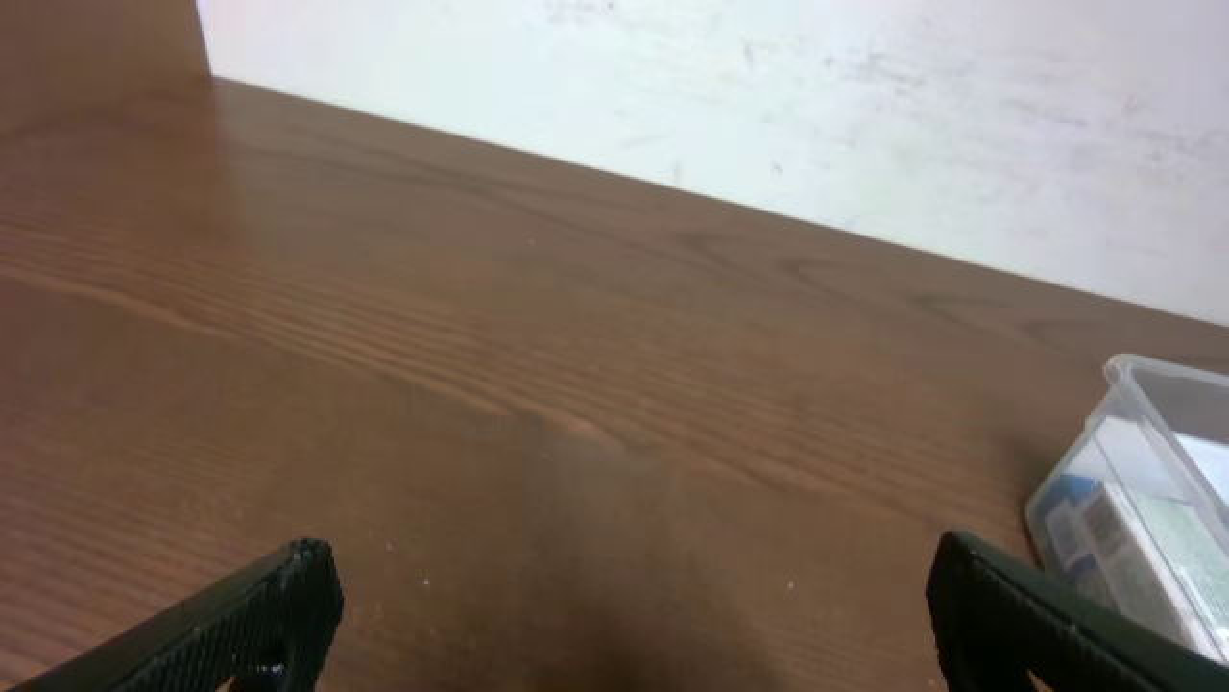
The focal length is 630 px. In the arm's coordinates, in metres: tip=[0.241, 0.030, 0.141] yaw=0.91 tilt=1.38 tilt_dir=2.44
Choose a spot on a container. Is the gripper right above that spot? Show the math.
Container: at (1124, 512)
Where the gripper would land: below the image
Error right in the image ≈ 0.245 m
Error up in the image ≈ 0.117 m
Image right, in the arm's axes = (cos(yaw), sin(yaw)) = (cos(0.91), sin(0.91)) = (0.614, 0.790)
Image up, in the arm's axes = (-sin(yaw), cos(yaw)) = (-0.790, 0.614)
Move = error right × image right + error up × image up = 0.245 × (0.614, 0.790) + 0.117 × (-0.790, 0.614) = (0.058, 0.265) m
Target = tip + move = (0.241, 0.030) + (0.058, 0.265) = (0.299, 0.295) m
Distance to move = √(0.058² + 0.265²) = 0.271 m
Lined up (within 0.02 m)? 0.271 ≥ 0.02, so no
